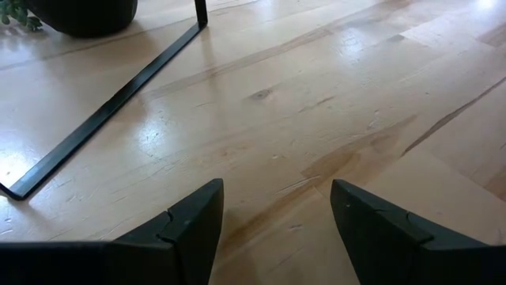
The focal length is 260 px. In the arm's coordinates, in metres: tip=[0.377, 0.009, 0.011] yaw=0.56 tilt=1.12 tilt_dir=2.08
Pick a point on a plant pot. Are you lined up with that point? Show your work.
Plant pot: pixel (83, 18)
Going straight down, the gripper lands at: (276, 198)
Error right in the picture ~ -0.153 m
Error up in the picture ~ 0.159 m
Picture right, in the arm's axes = (cos(yaw), sin(yaw)) = (cos(0.56), sin(0.56)) = (0.847, 0.531)
Picture up, in the arm's axes = (-sin(yaw), cos(yaw)) = (-0.531, 0.847)
Move = error right * picture right + error up * picture up = -0.153 * (0.847, 0.531) + 0.159 * (-0.531, 0.847) = (-0.214, 0.053) m
Goal = tip + move = (0.377, 0.009) + (-0.214, 0.053) = (0.163, 0.062) m
Distance to move = sqrt((-0.214)**2 + 0.053**2) = 0.220 m
Lined up (within 0.02 m)? 0.220 >= 0.02, so no
